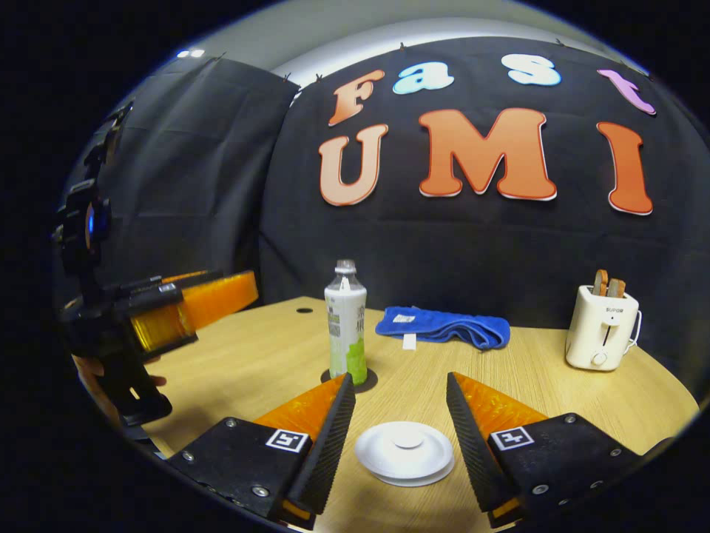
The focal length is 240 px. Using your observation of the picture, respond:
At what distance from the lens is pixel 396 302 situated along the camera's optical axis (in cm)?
68.4

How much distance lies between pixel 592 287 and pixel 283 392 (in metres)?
0.642

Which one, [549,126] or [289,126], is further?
[289,126]

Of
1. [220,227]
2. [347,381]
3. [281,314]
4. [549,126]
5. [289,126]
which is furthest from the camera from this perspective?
[289,126]

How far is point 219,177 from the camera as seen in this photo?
2.698 feet

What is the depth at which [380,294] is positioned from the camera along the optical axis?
0.711 meters

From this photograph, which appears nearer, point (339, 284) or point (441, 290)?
point (339, 284)

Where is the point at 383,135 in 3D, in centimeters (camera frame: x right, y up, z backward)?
(7.2, 48.0, -65.0)

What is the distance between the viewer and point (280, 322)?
25.11 inches

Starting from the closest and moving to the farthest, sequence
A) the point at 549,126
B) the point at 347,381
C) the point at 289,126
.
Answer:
1. the point at 347,381
2. the point at 549,126
3. the point at 289,126

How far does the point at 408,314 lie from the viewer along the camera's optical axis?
612 millimetres

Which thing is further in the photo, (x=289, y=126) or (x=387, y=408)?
(x=289, y=126)

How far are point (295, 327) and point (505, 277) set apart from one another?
1.838 feet

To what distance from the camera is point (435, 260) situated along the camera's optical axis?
23.44 inches

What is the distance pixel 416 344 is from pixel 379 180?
20.97 inches

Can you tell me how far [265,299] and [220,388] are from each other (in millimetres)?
802

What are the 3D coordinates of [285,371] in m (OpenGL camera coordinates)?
(-0.133, -0.209, -0.370)

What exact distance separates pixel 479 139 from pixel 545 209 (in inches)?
10.65

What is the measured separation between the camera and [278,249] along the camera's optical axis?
984 mm

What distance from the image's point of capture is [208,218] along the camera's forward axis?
799 millimetres

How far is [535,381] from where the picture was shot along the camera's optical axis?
0.249 m

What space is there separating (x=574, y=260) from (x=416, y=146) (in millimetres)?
549

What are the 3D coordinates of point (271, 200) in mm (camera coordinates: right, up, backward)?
(-394, 338, -1006)
